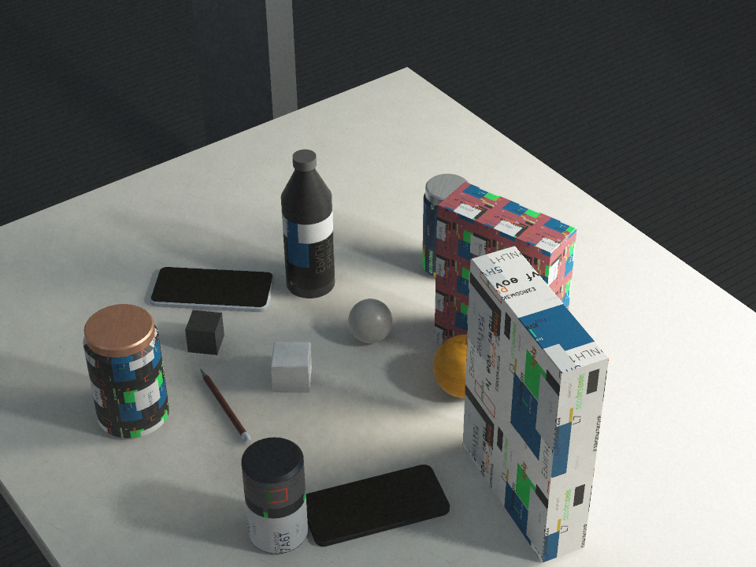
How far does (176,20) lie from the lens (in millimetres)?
4221

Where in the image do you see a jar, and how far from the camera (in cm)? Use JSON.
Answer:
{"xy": [126, 371], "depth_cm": 162.7}

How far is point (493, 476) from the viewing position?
5.317 ft

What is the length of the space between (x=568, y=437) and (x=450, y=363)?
0.297 meters

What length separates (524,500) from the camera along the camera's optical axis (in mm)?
1553

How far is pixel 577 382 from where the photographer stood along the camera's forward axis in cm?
139.0

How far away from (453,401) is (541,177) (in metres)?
0.488

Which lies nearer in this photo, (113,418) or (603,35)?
(113,418)

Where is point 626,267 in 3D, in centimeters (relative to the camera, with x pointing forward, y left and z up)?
(194.1, -33.7, 2.2)

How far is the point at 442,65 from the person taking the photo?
4012 mm

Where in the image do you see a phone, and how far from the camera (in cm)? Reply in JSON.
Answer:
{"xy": [212, 289], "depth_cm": 190.0}

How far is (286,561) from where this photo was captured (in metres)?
1.559

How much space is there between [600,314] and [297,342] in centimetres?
40.4

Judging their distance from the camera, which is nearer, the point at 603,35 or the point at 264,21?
the point at 264,21

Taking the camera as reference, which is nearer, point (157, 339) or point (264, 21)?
point (157, 339)

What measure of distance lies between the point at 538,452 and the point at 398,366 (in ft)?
1.157

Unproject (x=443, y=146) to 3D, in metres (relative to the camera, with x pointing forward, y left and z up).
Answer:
(2.165, -0.100, 0.207)

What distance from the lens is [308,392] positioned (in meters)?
1.758

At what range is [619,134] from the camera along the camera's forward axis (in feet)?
12.280
